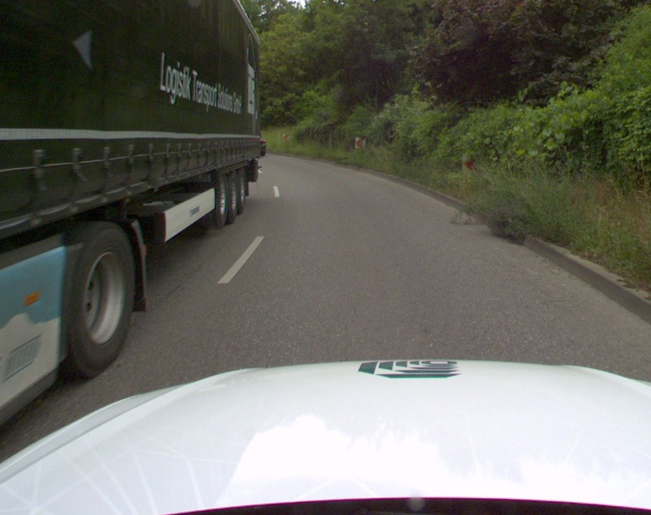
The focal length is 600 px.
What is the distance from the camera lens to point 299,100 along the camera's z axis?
48741 millimetres

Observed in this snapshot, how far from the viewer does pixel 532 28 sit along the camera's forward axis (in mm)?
11750

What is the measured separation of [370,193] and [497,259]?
29.2 feet

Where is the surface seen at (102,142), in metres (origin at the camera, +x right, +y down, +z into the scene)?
(-1.33, -0.71, 3.82)

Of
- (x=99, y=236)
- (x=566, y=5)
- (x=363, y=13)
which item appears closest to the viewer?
(x=99, y=236)

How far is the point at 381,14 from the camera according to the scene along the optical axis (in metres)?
30.1

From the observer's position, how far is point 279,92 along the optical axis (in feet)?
161

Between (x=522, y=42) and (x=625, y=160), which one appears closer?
(x=625, y=160)

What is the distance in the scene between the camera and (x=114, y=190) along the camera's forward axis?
420 cm

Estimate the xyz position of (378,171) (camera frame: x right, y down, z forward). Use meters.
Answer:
(2.03, -3.06, 21.53)

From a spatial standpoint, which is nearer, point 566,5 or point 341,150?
point 566,5

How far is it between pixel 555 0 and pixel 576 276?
7.52 metres

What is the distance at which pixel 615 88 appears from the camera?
8.30 m

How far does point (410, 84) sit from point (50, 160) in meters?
25.3

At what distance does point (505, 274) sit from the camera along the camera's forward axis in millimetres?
6603

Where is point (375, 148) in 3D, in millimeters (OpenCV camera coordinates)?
(2026, -4091, 22737)

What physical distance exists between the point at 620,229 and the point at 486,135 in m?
7.48

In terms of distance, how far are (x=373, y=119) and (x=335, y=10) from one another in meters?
6.74

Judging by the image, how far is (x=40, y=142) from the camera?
3.03 meters

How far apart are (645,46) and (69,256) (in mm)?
9267

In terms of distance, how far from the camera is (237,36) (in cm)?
1052

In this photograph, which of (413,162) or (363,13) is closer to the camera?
(413,162)

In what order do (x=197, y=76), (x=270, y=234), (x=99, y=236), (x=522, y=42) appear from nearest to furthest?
1. (x=99, y=236)
2. (x=197, y=76)
3. (x=270, y=234)
4. (x=522, y=42)
